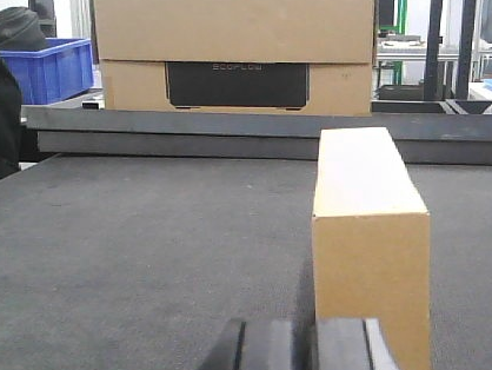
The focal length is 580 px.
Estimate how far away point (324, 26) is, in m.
0.945
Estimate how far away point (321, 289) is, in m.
0.283
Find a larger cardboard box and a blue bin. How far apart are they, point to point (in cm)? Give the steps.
Larger cardboard box: pixel (203, 46), depth ~ 96.5 cm
Blue bin: pixel (51, 76), depth ~ 166.1 cm
Offset across the image ~ 54.2 cm
Depth offset = 166.1 - 96.5 = 69.6 cm
Total distance = sqrt(offset across the image**2 + depth offset**2) = sqrt(54.2**2 + 69.6**2) = 88.2 cm
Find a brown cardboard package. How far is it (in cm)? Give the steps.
Location: (370, 223)
Edge pixels: (313, 267), (429, 267)
Apparent size = 429 - 313 = 116 px
Physical size ~ 5.4 cm
Depth = focal length * physical size / apparent size = 580 * 5.4 / 116 = 27.0 cm
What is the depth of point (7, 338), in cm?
45.0
